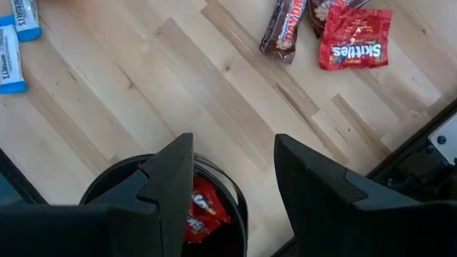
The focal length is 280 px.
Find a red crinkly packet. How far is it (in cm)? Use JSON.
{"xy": [355, 38], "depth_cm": 31.2}
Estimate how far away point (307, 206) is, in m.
0.081
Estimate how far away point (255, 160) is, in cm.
33.4
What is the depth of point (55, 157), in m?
0.348
